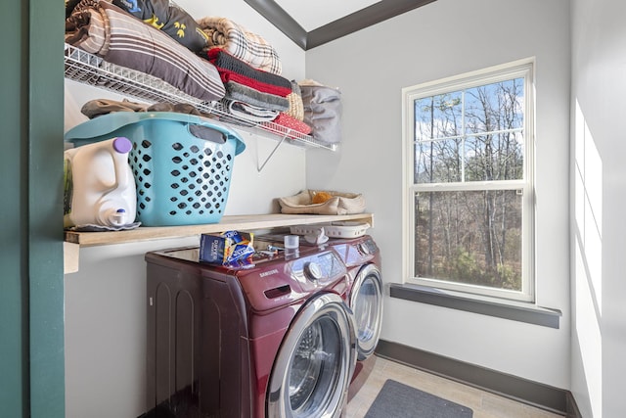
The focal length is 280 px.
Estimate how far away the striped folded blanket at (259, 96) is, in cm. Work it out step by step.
Edges: (225, 89), (288, 108)
Real size ≈ 33.4 cm
Size in the image = sqrt((288 - 225)^2 + (108 - 89)^2) = 66 px
Distance = focal length * real size / size in the image = 280 * 33.4 / 66 = 141.7 cm
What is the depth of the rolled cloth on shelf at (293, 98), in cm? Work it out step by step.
Edges: (296, 81), (292, 116)
Real size ≈ 23.1 cm
Size in the image = sqrt((296 - 292)^2 + (116 - 81)^2) = 35 px
Distance = focal length * real size / size in the image = 280 * 23.1 / 35 = 184.8 cm
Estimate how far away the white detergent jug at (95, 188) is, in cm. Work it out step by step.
Edges: (115, 137), (115, 227)
Real size ≈ 22.8 cm
Size in the image = 227 - 137 = 90 px
Distance = focal length * real size / size in the image = 280 * 22.8 / 90 = 70.9 cm
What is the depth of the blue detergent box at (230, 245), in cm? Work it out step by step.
Edges: (198, 249), (253, 245)
Real size ≈ 21.4 cm
Size in the image = sqrt((253 - 198)^2 + (249 - 245)^2) = 55 px
Distance = focal length * real size / size in the image = 280 * 21.4 / 55 = 108.9 cm
